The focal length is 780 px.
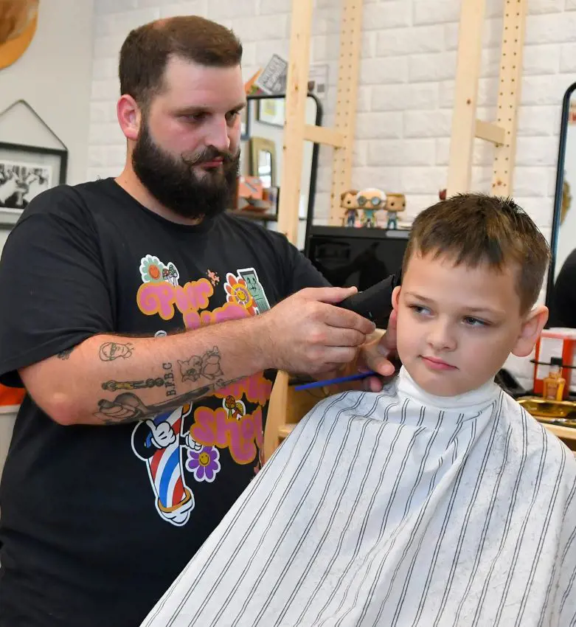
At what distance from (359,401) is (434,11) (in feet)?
6.28

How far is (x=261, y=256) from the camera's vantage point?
5.34 ft

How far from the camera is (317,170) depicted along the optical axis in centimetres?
307

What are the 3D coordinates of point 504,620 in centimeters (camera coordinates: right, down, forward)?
(31, 43, 110)

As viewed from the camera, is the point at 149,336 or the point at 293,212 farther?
the point at 293,212

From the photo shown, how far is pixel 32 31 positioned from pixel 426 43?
6.24ft

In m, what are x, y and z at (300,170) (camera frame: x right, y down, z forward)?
(0.04, -0.47, 2.56)

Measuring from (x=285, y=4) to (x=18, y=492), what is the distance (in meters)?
2.48

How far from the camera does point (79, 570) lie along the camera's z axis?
1277 millimetres

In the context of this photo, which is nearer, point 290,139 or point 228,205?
point 228,205

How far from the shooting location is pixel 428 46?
9.32ft

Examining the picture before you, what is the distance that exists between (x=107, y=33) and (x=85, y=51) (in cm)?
14

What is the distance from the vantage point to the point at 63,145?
12.3ft

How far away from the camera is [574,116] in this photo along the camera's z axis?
2.55m

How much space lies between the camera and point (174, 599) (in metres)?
1.14

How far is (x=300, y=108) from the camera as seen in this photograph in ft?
8.36

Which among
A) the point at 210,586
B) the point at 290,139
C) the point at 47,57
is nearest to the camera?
the point at 210,586

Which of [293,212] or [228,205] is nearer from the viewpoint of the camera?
[228,205]

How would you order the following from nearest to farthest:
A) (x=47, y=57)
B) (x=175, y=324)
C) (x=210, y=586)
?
(x=210, y=586)
(x=175, y=324)
(x=47, y=57)

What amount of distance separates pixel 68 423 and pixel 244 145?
6.95ft

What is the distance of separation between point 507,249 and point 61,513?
0.85 meters

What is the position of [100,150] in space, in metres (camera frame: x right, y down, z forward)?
(-0.91, -0.79, 3.78)

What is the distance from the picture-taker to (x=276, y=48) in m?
3.22
